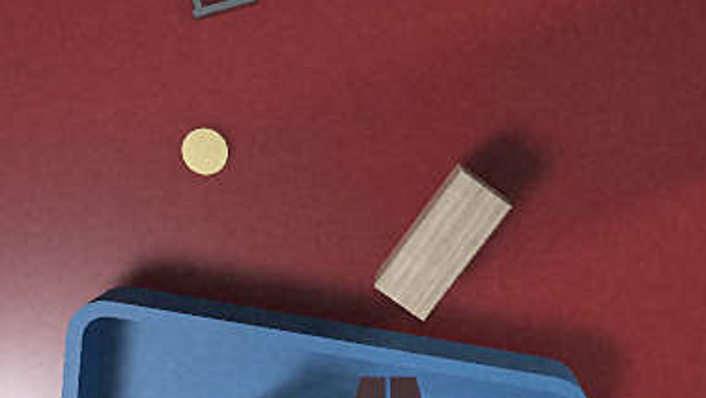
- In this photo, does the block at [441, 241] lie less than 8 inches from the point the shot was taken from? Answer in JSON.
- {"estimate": false}
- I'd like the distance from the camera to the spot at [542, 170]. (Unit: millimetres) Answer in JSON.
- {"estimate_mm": 346}
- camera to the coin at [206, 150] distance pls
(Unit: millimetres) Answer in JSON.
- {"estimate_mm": 356}
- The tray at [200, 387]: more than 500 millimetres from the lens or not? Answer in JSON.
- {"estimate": false}
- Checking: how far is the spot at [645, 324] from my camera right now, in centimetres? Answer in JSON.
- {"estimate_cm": 35.2}
